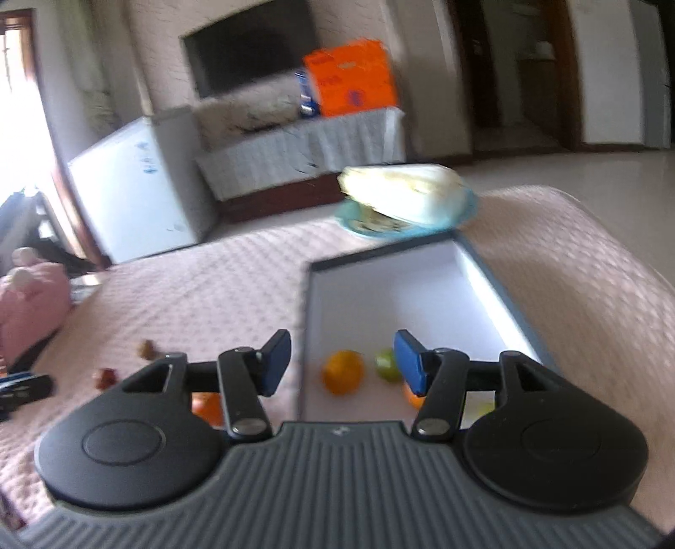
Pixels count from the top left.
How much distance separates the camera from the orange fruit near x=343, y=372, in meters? 0.22
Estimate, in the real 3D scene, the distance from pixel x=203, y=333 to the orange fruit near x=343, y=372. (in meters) 0.21
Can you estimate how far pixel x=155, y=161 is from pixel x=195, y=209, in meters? 0.42
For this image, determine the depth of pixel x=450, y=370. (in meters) 0.08
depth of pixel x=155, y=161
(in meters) 1.52
